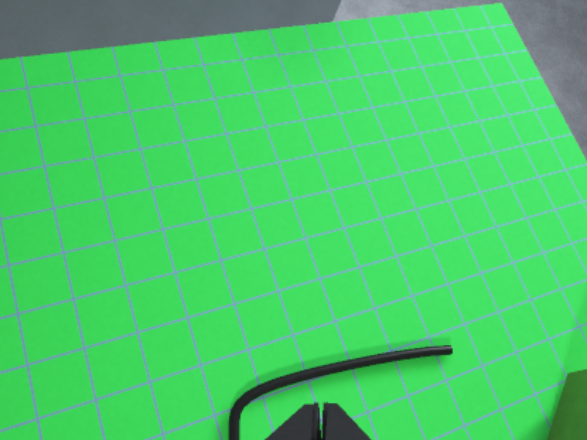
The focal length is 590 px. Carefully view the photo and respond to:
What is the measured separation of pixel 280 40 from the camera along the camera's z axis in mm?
435

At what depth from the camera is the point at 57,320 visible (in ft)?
1.088

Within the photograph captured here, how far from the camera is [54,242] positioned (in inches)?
13.64

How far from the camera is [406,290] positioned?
382 millimetres

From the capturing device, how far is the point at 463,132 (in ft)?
1.447

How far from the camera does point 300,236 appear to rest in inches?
14.97

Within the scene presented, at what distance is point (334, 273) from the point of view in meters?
0.376

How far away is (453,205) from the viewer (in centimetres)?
41.4
